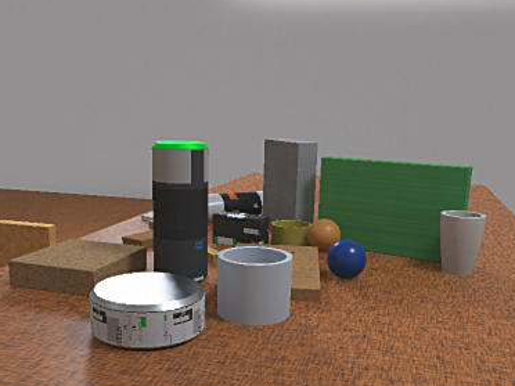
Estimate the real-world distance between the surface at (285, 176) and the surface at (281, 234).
about 9.9 centimetres
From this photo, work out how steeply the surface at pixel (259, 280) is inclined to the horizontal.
about 90 degrees
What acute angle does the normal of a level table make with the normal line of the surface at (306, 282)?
about 1 degree
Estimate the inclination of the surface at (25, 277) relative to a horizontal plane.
about 90 degrees
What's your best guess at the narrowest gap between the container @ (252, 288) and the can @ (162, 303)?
about 2.0 centimetres
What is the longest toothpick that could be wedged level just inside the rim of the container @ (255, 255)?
about 5.2 centimetres
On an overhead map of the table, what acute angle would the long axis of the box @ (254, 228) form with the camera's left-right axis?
about 27 degrees
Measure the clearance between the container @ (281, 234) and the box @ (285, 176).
about 0.8 centimetres
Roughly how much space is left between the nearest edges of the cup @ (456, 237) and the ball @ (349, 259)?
about 9.1 centimetres
